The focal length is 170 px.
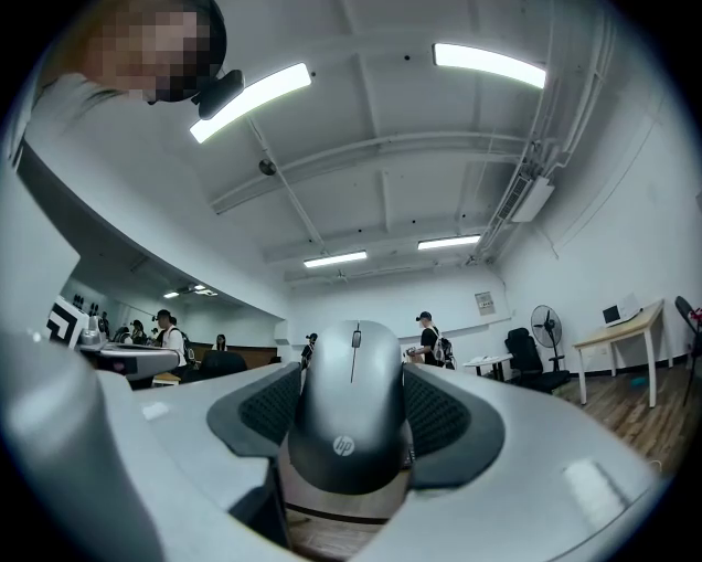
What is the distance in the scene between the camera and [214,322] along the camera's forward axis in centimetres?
486.8

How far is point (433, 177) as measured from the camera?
2341mm

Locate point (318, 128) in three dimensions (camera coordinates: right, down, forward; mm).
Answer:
(-423, -1990, 1709)

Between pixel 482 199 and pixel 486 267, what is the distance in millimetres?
2218

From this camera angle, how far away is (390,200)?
278.1cm

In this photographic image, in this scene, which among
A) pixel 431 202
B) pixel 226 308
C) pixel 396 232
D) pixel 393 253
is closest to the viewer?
pixel 431 202

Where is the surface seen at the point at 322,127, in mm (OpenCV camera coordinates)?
(-365, -1999, 1703)

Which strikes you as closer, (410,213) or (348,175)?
(348,175)

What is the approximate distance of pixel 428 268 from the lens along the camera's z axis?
433.5 centimetres

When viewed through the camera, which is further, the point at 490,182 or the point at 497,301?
the point at 497,301

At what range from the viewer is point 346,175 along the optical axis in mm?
2178

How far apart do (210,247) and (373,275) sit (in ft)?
12.473

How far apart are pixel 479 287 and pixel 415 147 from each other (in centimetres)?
382.2

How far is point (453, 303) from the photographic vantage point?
3890mm

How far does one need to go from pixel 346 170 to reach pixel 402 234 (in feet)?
5.644

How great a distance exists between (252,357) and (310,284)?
2.868 meters

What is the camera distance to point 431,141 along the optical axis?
1835mm

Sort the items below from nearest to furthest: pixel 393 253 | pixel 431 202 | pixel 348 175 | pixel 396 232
pixel 348 175, pixel 431 202, pixel 396 232, pixel 393 253

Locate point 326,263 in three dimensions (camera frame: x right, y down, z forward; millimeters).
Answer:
(-491, -349, 3257)

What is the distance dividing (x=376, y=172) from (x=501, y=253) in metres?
3.924

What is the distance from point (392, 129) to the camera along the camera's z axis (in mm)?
1769

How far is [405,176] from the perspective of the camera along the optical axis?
234.8 centimetres
